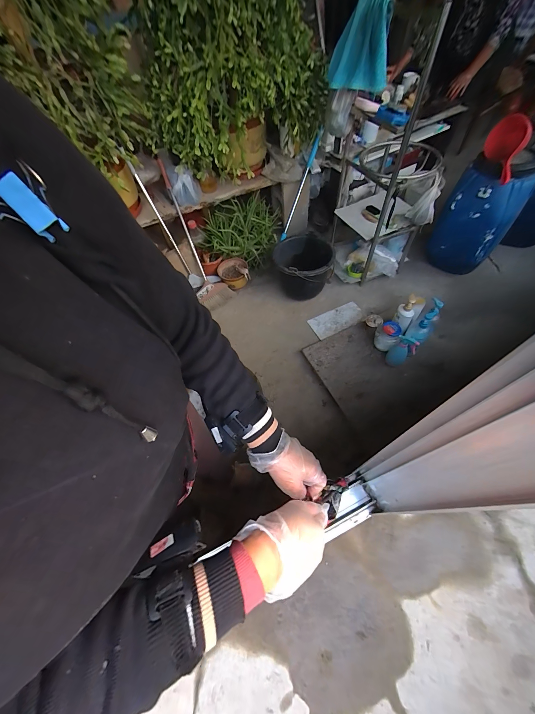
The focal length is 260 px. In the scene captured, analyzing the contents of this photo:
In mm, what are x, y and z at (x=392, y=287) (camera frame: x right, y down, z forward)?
(727, -404, 1535)

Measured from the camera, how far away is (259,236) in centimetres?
154.5

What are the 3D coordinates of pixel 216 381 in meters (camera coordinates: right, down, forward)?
(-0.068, 0.033, 0.354)

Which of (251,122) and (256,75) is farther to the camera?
(251,122)

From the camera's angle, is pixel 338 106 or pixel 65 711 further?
pixel 338 106

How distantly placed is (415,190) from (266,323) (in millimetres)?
1090

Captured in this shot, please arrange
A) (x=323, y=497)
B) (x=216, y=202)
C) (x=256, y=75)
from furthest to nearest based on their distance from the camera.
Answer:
(x=216, y=202), (x=256, y=75), (x=323, y=497)

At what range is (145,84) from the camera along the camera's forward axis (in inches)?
46.41

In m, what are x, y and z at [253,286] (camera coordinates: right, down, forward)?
(-0.089, -0.441, 1.653)

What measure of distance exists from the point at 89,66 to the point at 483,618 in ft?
7.616

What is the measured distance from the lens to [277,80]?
101.2 cm

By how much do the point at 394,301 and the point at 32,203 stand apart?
4.993ft

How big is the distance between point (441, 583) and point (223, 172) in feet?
6.385

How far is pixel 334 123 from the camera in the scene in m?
1.096

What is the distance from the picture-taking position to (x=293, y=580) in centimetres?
28.7

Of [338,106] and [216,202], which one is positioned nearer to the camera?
[338,106]

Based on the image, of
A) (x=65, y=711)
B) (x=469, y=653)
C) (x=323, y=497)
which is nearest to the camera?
(x=65, y=711)

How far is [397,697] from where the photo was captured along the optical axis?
798 millimetres

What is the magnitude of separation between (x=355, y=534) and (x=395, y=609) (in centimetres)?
23.2

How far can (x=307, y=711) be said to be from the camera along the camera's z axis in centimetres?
79.7

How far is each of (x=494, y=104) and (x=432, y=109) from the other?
0.492 metres

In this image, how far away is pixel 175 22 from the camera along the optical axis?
1.000m

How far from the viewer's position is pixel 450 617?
874 mm
